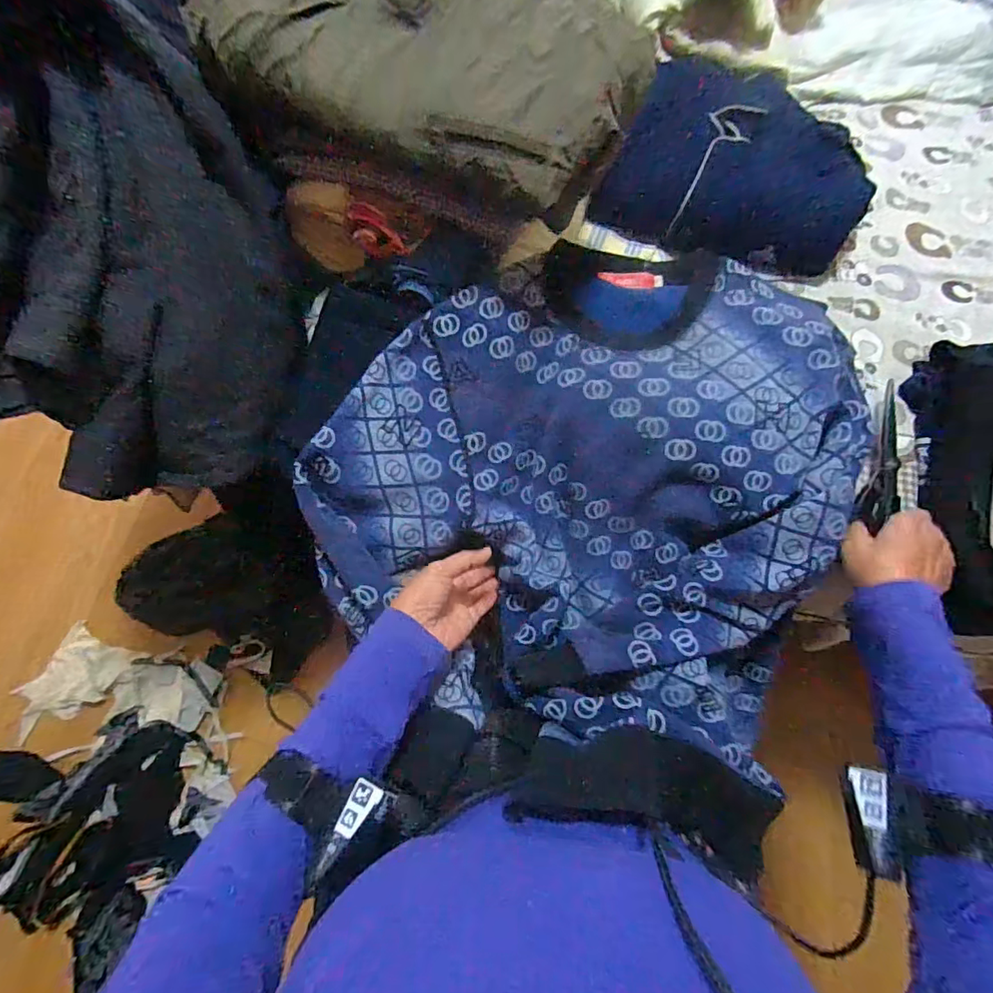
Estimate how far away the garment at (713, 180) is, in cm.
62.4
